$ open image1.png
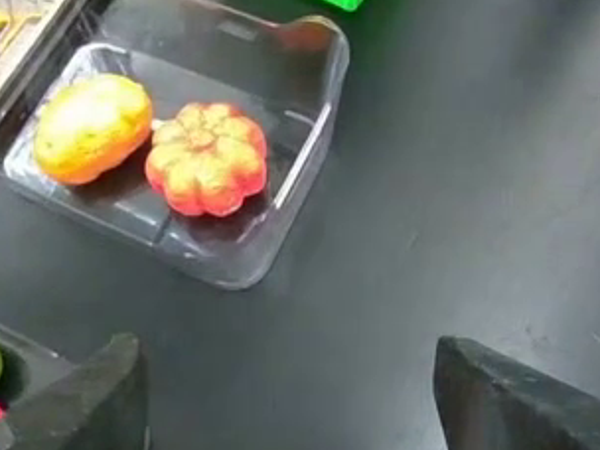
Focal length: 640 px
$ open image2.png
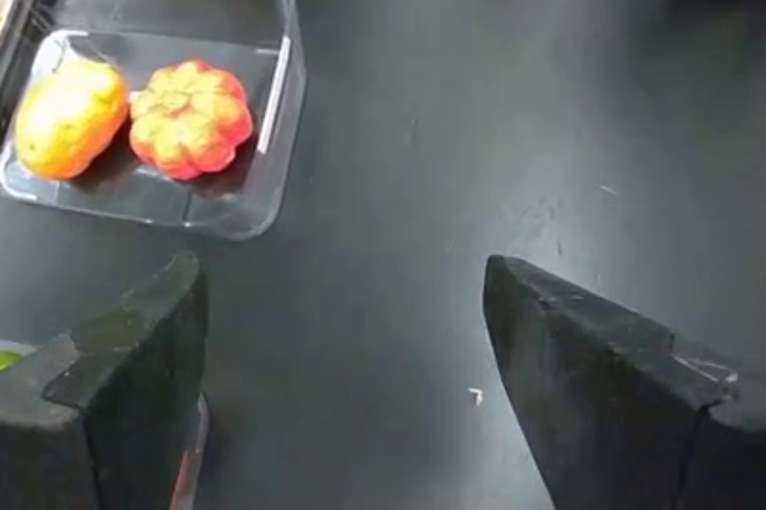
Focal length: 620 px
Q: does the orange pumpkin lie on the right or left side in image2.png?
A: left
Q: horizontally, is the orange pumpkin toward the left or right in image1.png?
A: left
